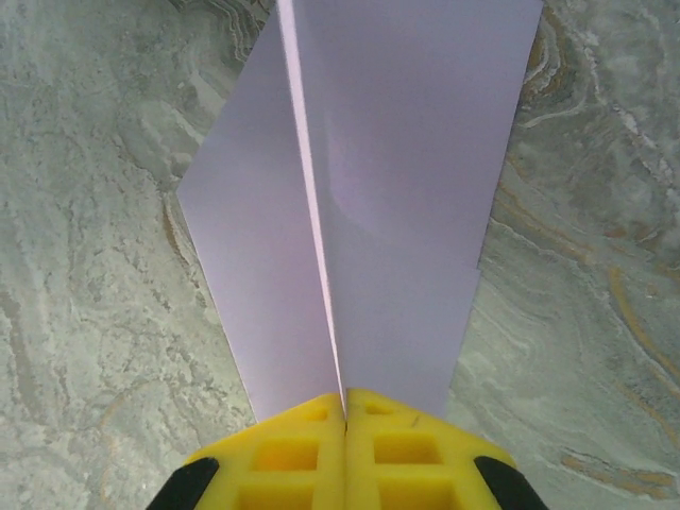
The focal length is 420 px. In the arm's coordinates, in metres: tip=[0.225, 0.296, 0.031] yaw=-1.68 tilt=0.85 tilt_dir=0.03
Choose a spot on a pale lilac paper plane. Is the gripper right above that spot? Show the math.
Pale lilac paper plane: pixel (405, 87)
Where the gripper would land: (354, 414)
Offset right in the image ~ 0.020 m
Offset up in the image ~ 0.102 m
Image right, in the arm's axes = (cos(yaw), sin(yaw)) = (cos(-1.68), sin(-1.68)) = (-0.109, -0.994)
Image up, in the arm's axes = (-sin(yaw), cos(yaw)) = (0.994, -0.109)
Move = offset right * image right + offset up * image up = 0.020 * (-0.109, -0.994) + 0.102 * (0.994, -0.109) = (0.099, -0.031) m
Goal = tip + move = (0.225, 0.296) + (0.099, -0.031) = (0.324, 0.265) m
Length of the move = sqrt(0.099**2 + (-0.031)**2) = 0.104 m
Lined up (within 0.02 m)? 0.104 >= 0.02, so no
